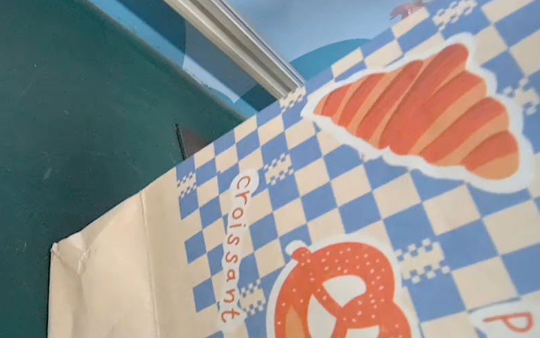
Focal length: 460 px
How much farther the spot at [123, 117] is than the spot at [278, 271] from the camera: 21.3 cm.
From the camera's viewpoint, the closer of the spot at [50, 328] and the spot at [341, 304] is the spot at [341, 304].
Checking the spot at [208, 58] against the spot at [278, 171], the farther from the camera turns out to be the spot at [208, 58].
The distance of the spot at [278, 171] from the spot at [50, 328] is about 15.2 cm.
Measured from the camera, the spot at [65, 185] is 29.3 cm away.
